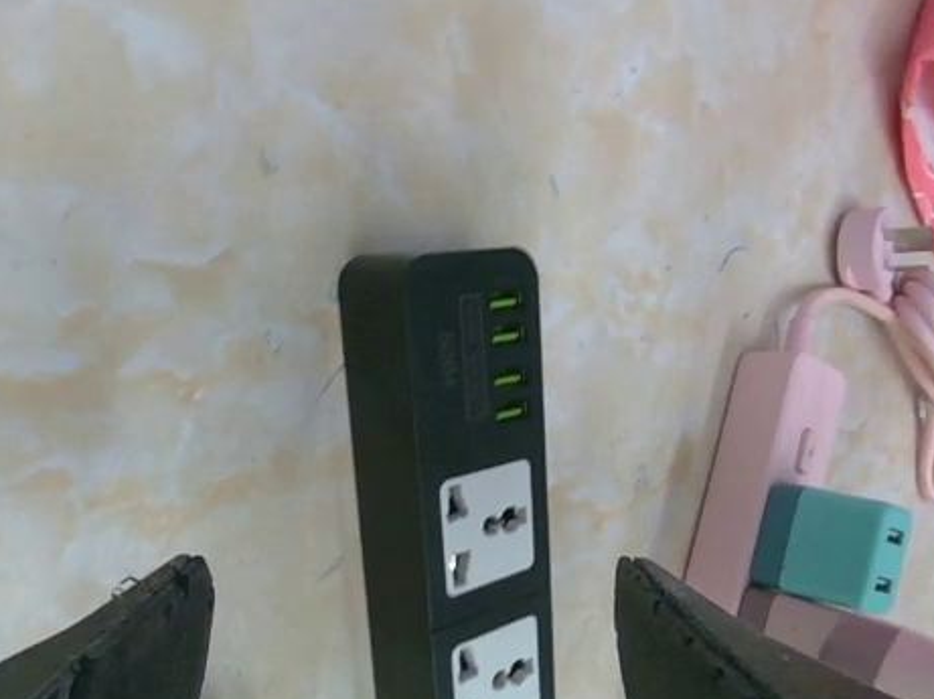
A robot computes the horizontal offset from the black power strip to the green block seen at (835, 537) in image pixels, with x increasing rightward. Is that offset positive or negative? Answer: positive
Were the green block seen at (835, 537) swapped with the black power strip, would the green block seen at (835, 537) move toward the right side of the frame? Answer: no
